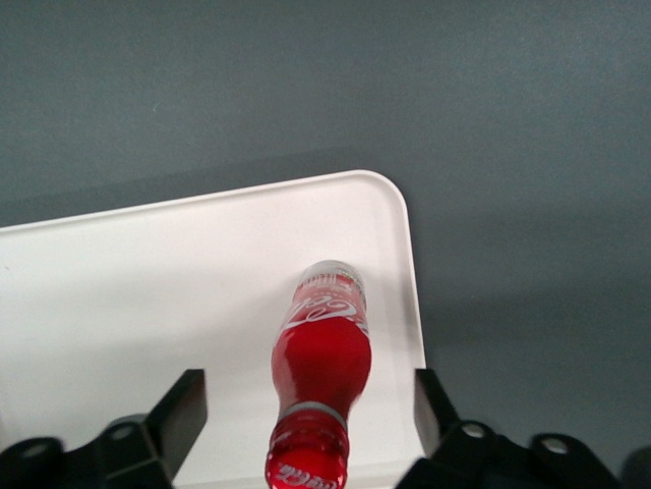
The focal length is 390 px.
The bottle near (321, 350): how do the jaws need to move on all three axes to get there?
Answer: 6 mm to the right, 3 mm up, 22 mm forward
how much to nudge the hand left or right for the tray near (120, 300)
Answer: 159 mm to the left
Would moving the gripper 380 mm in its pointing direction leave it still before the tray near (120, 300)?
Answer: No
